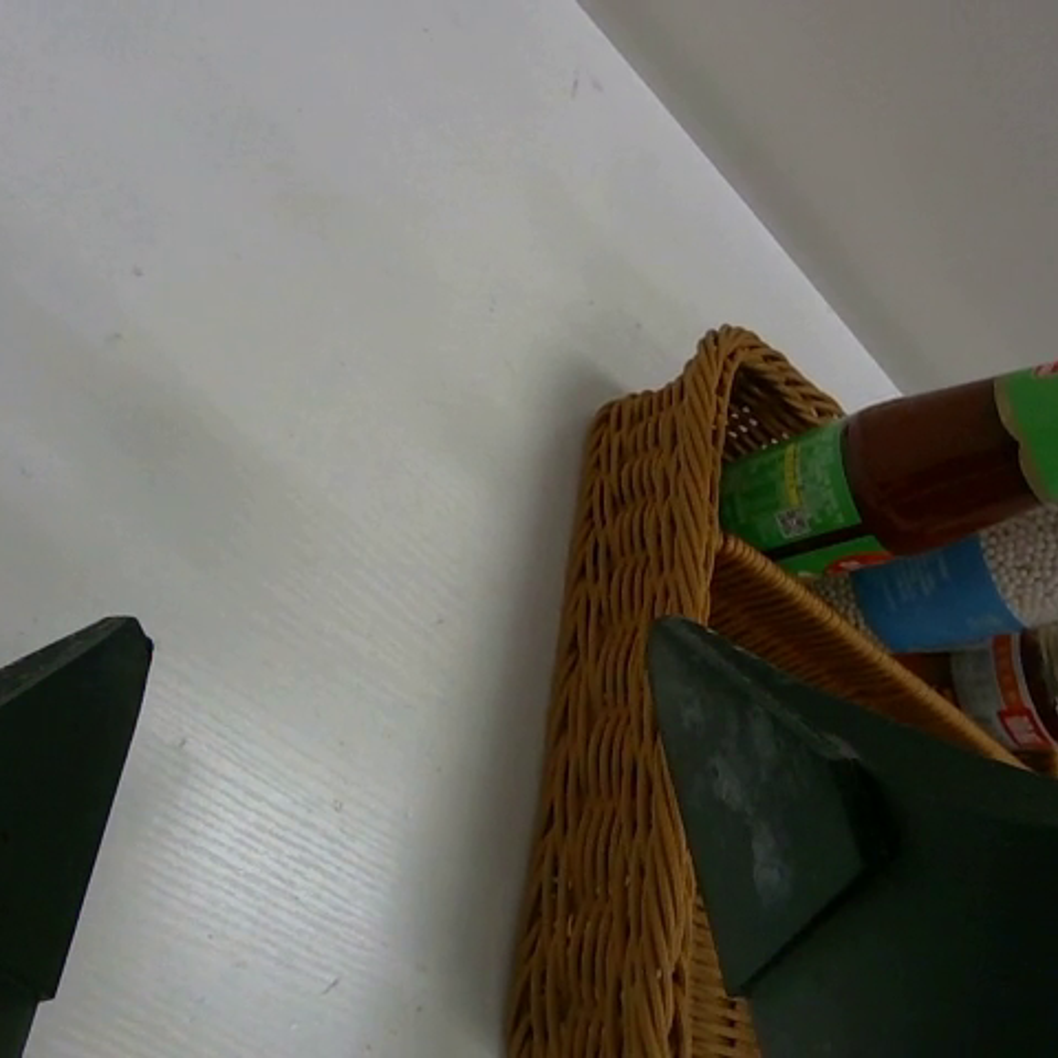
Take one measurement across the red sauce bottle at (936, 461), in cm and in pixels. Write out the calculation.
Actual size ≈ 4.8 cm
Opposite edges: (921, 395), (956, 541)
Size in pixels = √((956 − 921)² + (541 − 395)²) = 150 px
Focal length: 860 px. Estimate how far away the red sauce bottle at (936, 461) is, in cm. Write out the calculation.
Depth = focal length × actual size ÷ size in pixels = 860 × 4.8 ÷ 150 = 27.5 cm
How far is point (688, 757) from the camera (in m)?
0.128
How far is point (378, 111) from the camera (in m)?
0.336
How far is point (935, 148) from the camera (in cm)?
49.2
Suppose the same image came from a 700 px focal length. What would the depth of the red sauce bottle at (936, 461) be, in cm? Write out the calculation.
Depth = focal length × actual size ÷ size in pixels = 700 × 4.8 ÷ 150 = 22.4 cm
